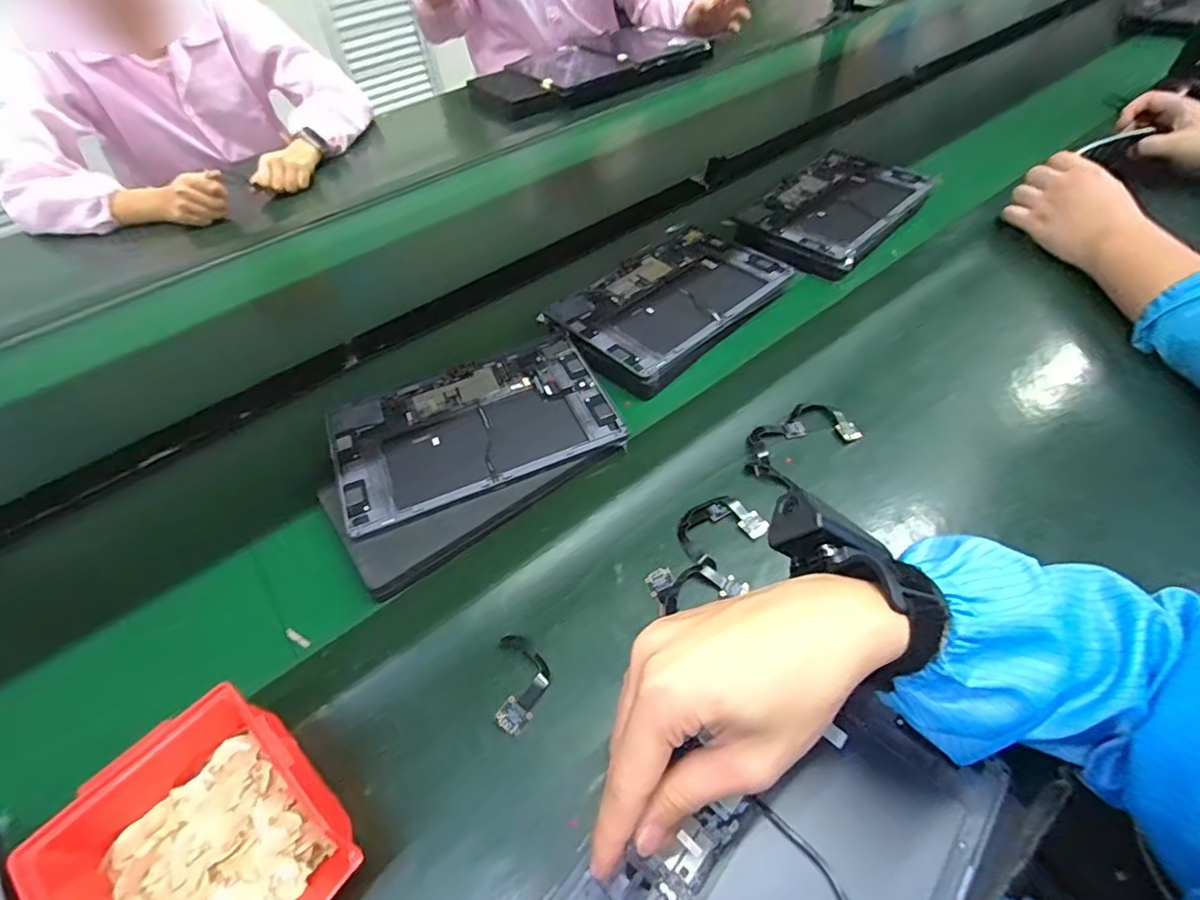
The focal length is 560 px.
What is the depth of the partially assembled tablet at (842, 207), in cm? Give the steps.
Opposite edges: (728, 222), (933, 182)
Actual span ~ 28.9 cm
Span in pixels = sqrt((933 - 728)**2 + (222 - 182)**2) = 209 px
Depth = focal length * actual span / span in pixels = 560 * 28.9 / 209 = 77.4 cm
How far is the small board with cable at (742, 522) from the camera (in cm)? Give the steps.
Opposite edges: (679, 543), (757, 511)
Actual span ~ 7.2 cm
Span in pixels = sqrt((757 - 679)**2 + (543 - 511)**2) = 84 px
Depth = focal length * actual span / span in pixels = 560 * 7.2 / 84 = 48.0 cm
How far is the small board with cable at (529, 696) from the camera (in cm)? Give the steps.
Opposite edges: (519, 635), (513, 735)
Actual span ~ 7.3 cm
Span in pixels = sqrt((519 - 513)**2 + (735 - 635)**2) = 100 px
Depth = focal length * actual span / span in pixels = 560 * 7.3 / 100 = 40.9 cm
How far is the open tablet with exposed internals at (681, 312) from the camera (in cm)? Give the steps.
Opposite edges: (594, 370), (746, 247)
Actual span ~ 23.3 cm
Span in pixels = sqrt((746 - 594)**2 + (370 - 247)**2) = 196 px
Depth = focal length * actual span / span in pixels = 560 * 23.3 / 196 = 66.6 cm
